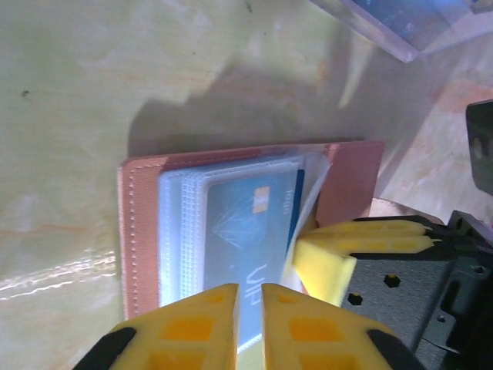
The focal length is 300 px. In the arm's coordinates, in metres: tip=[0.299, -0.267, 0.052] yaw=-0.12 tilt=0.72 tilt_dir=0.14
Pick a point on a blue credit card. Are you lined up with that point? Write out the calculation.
Blue credit card: at (252, 211)
Spot straight below the gripper: (206, 246)
Gap right in the image ≈ 0.022 m
Gap up in the image ≈ 0.008 m
Image right, in the arm's axes = (cos(yaw), sin(yaw)) = (cos(-0.12), sin(-0.12)) = (0.993, -0.120)
Image up, in the arm's axes = (-sin(yaw), cos(yaw)) = (0.120, 0.993)
Move = gap right × image right + gap up × image up = 0.022 × (0.993, -0.120) + 0.008 × (0.120, 0.993) = (0.023, 0.005) m
Goal = tip + move = (0.299, -0.267) + (0.023, 0.005) = (0.322, -0.262) m
Length of the move = √(0.023² + 0.005²) = 0.024 m
Lined up (within 0.02 m)? 0.024 ≥ 0.02, so no
